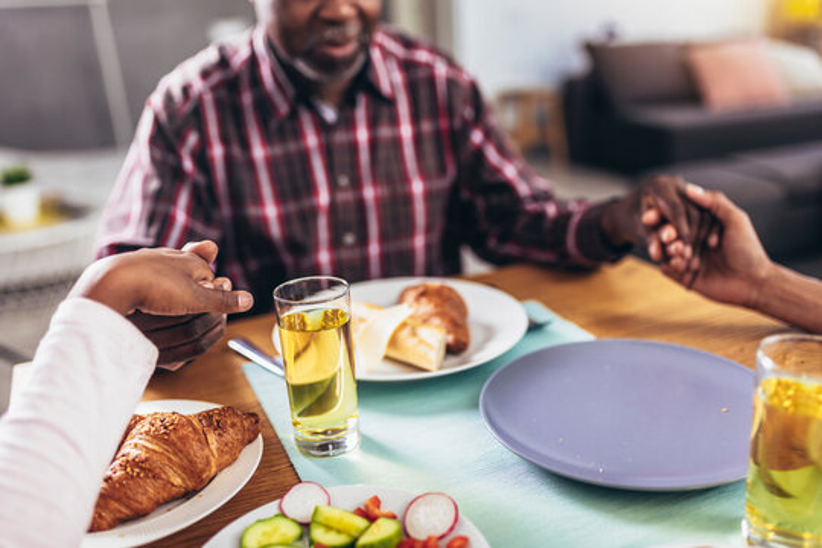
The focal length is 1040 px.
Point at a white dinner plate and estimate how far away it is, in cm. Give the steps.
Location: (484, 326)
Opposite edges: (274, 335), (527, 323)
Size in pixels = sqrt((527 - 274)^2 + (335 - 323)^2) = 253 px
Physical size ≈ 25.8 cm
Depth = focal length * physical size / size in pixels = 1040 * 25.8 / 253 = 106.1 cm
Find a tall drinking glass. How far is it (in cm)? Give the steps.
Location: (318, 364)
Opposite edges: (309, 277), (329, 455)
Size in pixels = sqrt((329 - 309)^2 + (455 - 277)^2) = 179 px
Physical size ≈ 15.0 cm
Depth = focal length * physical size / size in pixels = 1040 * 15.0 / 179 = 87.2 cm
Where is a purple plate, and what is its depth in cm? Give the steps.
Location: (626, 413)
Opposite edges: (480, 401), (748, 425)
Size in pixels = sqrt((748 - 480)^2 + (425 - 401)^2) = 269 px
Physical size ≈ 22.9 cm
Depth = focal length * physical size / size in pixels = 1040 * 22.9 / 269 = 88.5 cm
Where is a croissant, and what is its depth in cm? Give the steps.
Location: (169, 460)
Opposite edges: (89, 528), (253, 413)
Size in pixels = sqrt((253 - 89)^2 + (528 - 413)^2) = 200 px
Physical size ≈ 15.5 cm
Depth = focal length * physical size / size in pixels = 1040 * 15.5 / 200 = 80.6 cm
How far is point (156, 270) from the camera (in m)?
0.807
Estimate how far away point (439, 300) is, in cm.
105.6
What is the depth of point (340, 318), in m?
0.875
